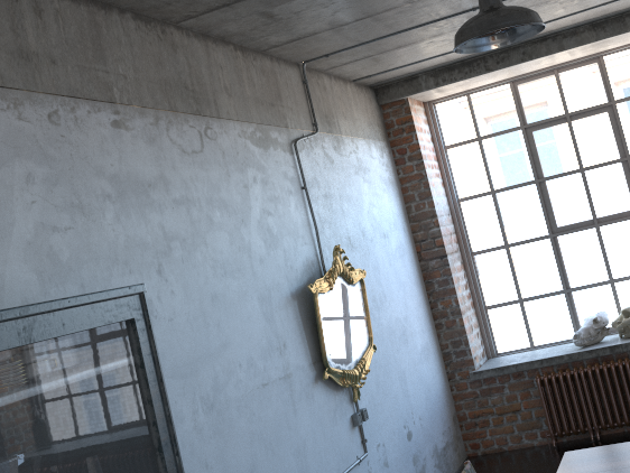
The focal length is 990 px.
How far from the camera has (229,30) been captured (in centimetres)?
667

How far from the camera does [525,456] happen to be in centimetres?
965

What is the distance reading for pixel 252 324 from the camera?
6.27 meters

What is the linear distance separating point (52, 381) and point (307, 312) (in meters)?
3.87

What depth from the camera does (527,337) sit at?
10.7 meters

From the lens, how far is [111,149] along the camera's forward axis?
5.16m

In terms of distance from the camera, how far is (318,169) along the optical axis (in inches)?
319

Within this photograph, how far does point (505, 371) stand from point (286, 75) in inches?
156

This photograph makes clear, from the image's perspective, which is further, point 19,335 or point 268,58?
point 268,58

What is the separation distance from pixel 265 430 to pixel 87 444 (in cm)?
269

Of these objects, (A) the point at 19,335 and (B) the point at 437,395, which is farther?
(B) the point at 437,395

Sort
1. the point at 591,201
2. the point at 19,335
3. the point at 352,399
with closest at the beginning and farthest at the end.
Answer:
the point at 19,335
the point at 352,399
the point at 591,201

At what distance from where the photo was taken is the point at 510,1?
779 centimetres

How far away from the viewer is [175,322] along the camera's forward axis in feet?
17.6

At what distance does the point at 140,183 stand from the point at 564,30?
224 inches

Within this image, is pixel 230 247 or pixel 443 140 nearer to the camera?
pixel 230 247

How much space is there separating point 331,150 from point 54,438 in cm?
545

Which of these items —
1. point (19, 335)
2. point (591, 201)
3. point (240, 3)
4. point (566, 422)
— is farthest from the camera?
point (591, 201)

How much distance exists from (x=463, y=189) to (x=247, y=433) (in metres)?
5.67

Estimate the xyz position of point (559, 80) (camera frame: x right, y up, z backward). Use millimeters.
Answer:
(2607, 1663, -10467)

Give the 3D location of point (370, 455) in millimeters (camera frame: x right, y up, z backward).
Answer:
(421, -1652, -7668)

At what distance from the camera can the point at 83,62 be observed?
509 cm

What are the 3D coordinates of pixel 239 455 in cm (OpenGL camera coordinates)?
(-43, -123, -572)
